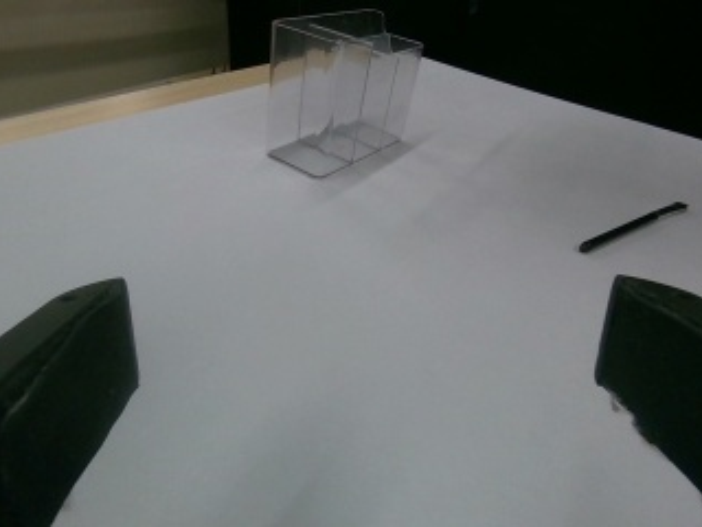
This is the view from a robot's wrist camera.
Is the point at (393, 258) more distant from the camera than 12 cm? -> yep
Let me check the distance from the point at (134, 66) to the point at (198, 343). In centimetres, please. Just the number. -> 165.4
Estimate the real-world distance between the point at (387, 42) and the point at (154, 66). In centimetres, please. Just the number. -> 150.0
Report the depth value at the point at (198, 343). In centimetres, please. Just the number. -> 22.1
